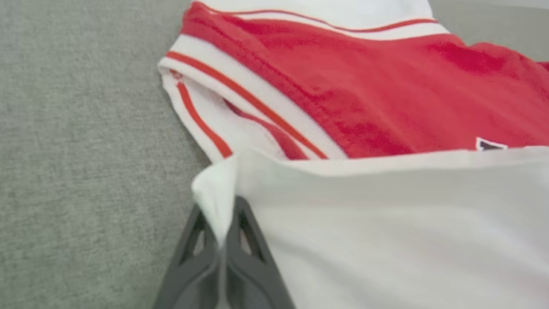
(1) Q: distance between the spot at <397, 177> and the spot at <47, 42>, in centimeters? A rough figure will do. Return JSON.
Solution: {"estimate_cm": 15}
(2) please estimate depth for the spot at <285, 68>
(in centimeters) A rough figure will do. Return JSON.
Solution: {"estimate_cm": 16}
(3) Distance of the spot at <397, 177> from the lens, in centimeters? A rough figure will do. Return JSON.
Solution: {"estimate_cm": 12}
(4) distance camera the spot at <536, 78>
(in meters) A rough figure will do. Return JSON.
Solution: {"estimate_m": 0.24}
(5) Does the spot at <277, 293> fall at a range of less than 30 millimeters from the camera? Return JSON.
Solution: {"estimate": false}
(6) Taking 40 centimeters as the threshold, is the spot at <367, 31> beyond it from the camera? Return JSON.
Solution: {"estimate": false}
